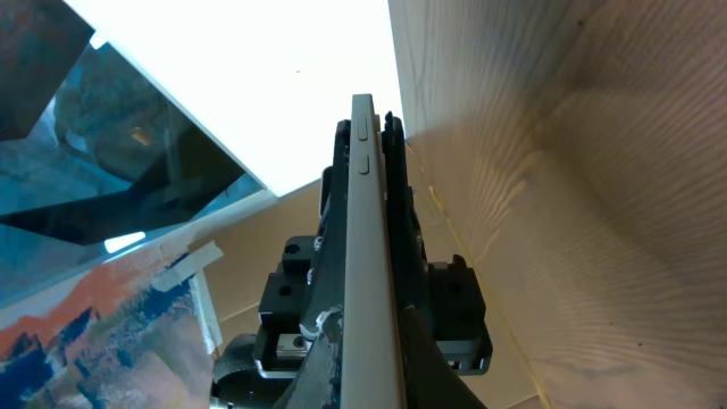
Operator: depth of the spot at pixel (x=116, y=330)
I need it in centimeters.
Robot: Approximately 85.0 cm
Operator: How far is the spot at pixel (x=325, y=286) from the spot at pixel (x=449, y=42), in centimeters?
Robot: Approximately 34.7 cm
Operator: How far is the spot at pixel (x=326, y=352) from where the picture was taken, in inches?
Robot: Approximately 2.8 in
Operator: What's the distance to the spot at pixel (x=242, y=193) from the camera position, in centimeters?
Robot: Approximately 90.8 cm
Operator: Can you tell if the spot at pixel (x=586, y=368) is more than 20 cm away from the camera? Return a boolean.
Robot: True
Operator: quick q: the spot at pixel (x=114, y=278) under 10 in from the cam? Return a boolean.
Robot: False
